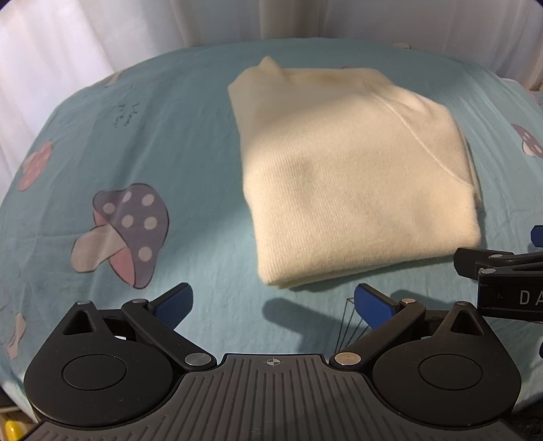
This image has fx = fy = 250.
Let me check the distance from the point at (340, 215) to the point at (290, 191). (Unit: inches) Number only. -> 1.5
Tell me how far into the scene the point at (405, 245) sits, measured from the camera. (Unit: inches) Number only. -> 6.5
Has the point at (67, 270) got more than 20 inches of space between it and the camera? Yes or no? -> no
